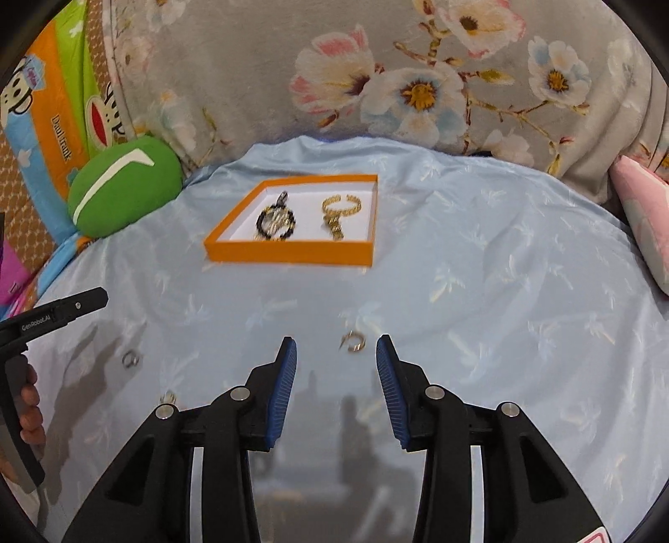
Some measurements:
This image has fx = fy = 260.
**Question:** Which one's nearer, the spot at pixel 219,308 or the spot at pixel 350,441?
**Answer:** spot at pixel 350,441

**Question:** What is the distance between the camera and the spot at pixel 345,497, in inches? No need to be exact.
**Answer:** 4

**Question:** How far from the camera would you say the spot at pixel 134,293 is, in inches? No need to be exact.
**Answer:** 11

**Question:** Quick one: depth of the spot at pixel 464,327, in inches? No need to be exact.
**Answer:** 8

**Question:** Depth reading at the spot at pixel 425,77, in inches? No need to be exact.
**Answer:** 14

